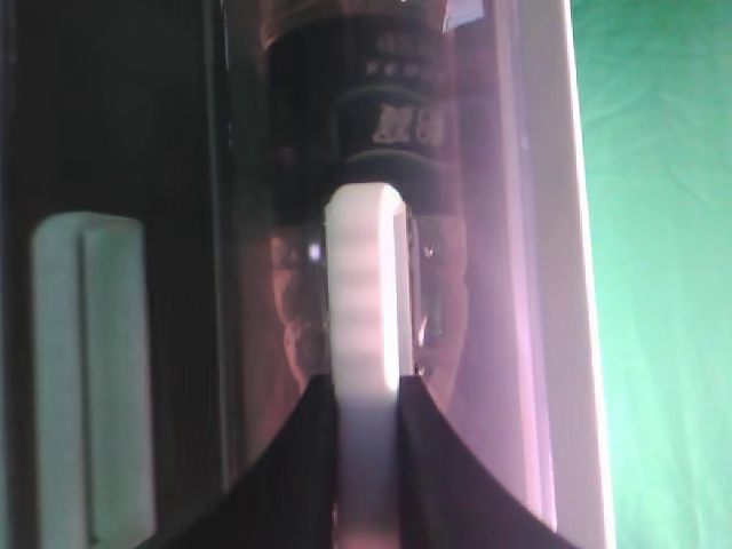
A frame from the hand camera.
**Question:** Of the point at (436, 532) and the point at (623, 313), which is a longer way from the camera?
**Answer:** The point at (623, 313) lies farther out.

**Question:** depth from camera for the point at (329, 511)
**Answer:** About 9.1 cm.

**Question:** How far back from the point at (267, 458) is the point at (609, 374) along the optical axis?
**Answer:** Roughly 24.1 cm farther from the camera.

**Question:** Does the gap between the lens and the point at (714, 428) exceed 10 cm?
**Answer:** yes

**Question:** Find the distance between the point at (645, 237) and the camera.
**Answer:** 33.0 cm.

**Question:** Find the distance between the point at (609, 374) and the point at (267, 458).
**Answer:** Roughly 28.9 cm.

